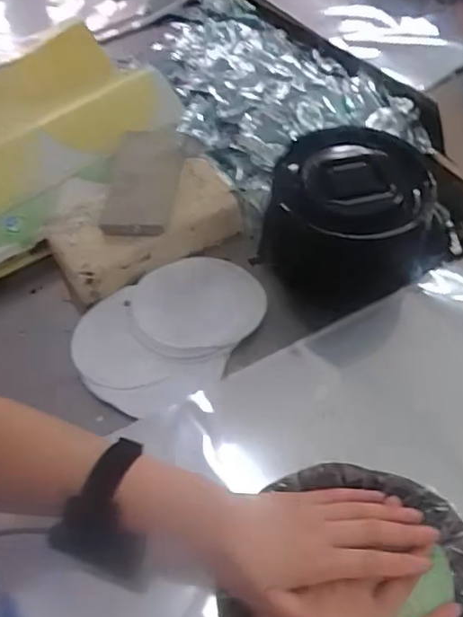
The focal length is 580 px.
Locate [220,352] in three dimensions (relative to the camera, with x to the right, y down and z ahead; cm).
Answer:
(-1.1, 4.4, 58.0)

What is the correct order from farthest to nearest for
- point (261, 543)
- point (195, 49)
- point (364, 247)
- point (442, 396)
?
point (195, 49)
point (364, 247)
point (442, 396)
point (261, 543)

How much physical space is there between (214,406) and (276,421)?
63 millimetres

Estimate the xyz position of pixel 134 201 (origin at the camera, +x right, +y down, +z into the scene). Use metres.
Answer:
(-0.105, -0.116, 0.641)

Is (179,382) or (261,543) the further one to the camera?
(179,382)

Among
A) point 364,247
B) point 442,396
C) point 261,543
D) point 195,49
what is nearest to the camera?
point 261,543

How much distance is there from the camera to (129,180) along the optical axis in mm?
662

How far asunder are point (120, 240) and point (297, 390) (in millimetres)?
242

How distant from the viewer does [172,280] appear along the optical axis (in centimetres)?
64.9

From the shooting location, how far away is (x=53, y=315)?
0.64m

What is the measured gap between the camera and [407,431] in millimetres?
556

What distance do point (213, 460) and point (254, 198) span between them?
0.945 ft

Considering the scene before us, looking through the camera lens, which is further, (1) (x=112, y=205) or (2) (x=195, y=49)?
(2) (x=195, y=49)

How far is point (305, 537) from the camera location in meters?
0.41

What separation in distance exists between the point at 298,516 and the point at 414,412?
0.20m

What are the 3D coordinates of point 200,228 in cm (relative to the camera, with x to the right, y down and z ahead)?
(-3.4, -8.8, 64.6)

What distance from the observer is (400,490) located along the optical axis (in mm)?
461

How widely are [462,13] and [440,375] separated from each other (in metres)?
0.74

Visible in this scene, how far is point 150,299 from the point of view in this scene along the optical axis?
63.0 cm

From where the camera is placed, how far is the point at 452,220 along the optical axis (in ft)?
2.03

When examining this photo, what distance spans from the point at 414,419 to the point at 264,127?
0.40 meters

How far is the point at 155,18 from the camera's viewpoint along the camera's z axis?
993mm

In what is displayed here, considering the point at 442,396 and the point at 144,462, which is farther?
the point at 442,396
